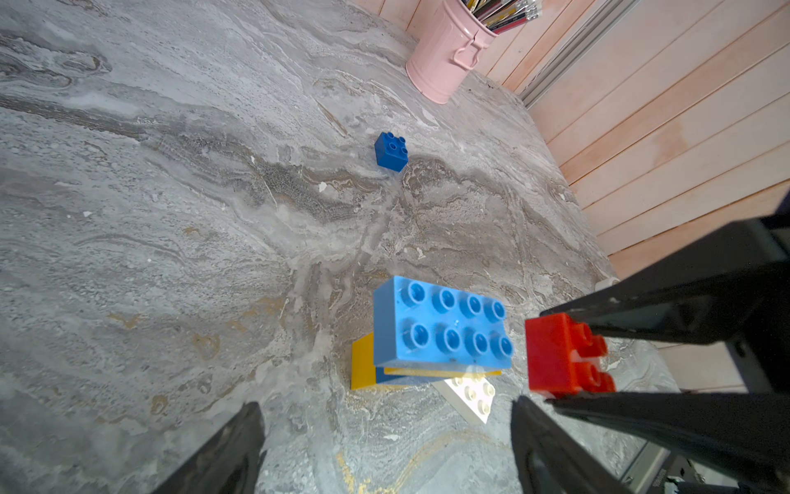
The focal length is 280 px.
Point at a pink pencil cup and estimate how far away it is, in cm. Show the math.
Position in the image: (456, 38)
Edge pixels: (424, 34), (472, 69)
Apparent size = sqrt((472 - 424)**2 + (69 - 34)**2) = 59 px
True size ~ 8.4 cm
Depth = focal length * true size / apparent size = 280 * 8.4 / 59 = 39.9 cm
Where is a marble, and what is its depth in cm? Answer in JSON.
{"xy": [210, 225], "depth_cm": 19.6}
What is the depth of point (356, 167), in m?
0.295
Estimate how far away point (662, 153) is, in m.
0.540
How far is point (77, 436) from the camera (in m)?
0.127
